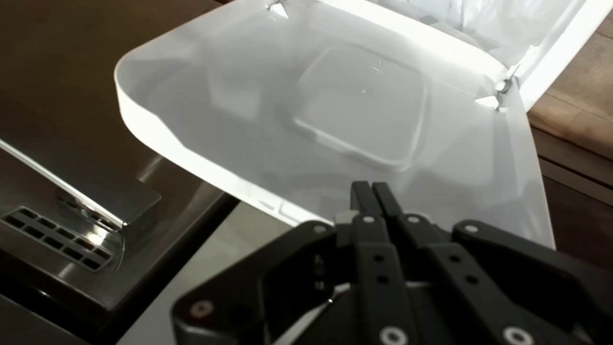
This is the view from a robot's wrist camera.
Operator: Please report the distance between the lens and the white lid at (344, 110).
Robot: 270 mm.
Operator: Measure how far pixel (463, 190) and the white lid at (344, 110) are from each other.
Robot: About 103 mm.
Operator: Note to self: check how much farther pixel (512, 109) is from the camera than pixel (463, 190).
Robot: 83 mm farther.
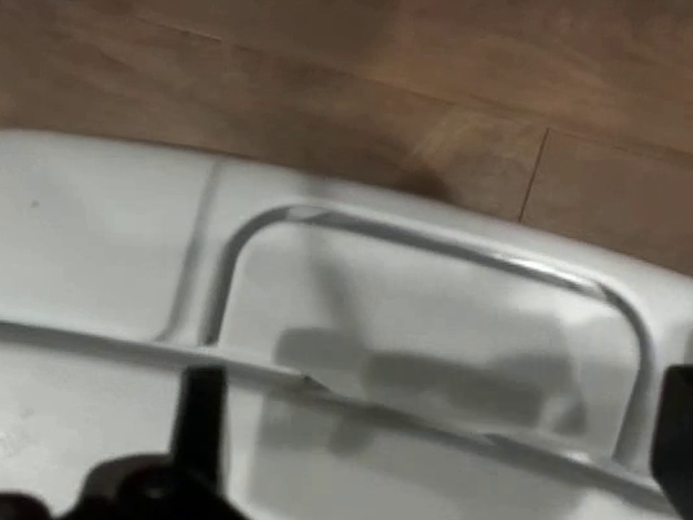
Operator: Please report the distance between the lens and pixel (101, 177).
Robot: 194 mm.
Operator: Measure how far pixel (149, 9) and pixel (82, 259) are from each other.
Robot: About 634 mm.
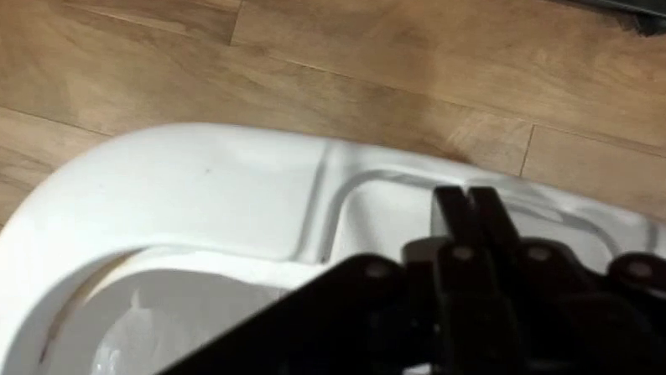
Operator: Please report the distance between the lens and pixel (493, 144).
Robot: 754 mm.
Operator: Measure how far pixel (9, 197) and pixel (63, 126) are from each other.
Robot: About 120 mm.
